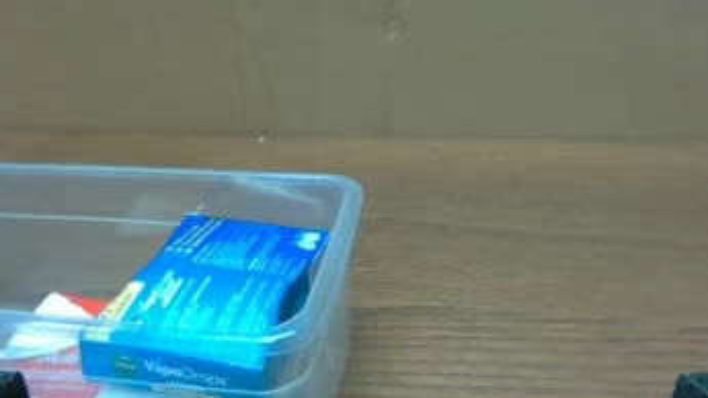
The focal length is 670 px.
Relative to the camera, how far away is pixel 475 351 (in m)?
0.375

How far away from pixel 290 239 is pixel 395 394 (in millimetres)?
97

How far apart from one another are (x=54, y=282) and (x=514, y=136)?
41.0 cm

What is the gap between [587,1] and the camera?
0.556m

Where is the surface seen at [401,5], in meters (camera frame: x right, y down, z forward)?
(0.042, -0.172, 0.584)

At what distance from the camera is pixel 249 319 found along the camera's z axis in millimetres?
285

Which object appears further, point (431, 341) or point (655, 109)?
point (655, 109)

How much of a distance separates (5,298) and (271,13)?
0.331 m

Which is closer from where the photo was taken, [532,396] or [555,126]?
[532,396]

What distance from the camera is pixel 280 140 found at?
0.651 meters

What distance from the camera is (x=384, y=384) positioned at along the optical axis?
0.356 metres

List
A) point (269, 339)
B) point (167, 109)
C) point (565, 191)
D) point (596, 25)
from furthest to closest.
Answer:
point (167, 109)
point (596, 25)
point (565, 191)
point (269, 339)

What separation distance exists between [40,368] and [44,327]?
0.086 ft

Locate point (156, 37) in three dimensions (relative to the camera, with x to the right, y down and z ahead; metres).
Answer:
(-0.193, -0.158, 0.639)

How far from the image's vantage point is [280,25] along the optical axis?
61.2cm

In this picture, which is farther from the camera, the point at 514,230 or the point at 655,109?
the point at 655,109

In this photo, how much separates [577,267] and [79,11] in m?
0.517

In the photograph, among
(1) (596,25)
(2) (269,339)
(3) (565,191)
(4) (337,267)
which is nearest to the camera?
(2) (269,339)

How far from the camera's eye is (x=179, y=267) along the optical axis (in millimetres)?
315

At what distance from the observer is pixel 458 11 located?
57.9cm

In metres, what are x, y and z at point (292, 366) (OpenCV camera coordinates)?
(-0.025, 0.067, 0.270)

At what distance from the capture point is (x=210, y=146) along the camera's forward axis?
645 millimetres

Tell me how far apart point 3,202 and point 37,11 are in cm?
32.9
